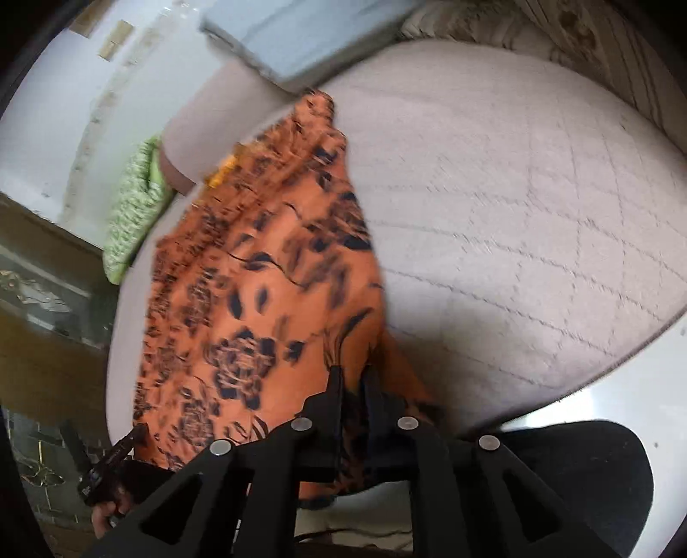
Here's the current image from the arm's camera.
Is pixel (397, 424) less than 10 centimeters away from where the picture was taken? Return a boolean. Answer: true
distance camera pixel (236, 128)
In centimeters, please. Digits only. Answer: 54.8
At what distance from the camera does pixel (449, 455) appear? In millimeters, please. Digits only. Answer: 65
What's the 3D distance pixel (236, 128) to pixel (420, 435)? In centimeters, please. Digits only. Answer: 73.8
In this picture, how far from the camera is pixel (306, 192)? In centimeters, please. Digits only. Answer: 23.3
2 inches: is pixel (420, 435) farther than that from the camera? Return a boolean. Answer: true
